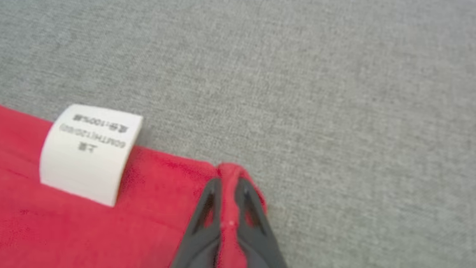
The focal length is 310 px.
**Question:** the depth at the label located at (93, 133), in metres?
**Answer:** 0.099 m

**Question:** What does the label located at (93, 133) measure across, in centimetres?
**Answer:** 2.7 cm

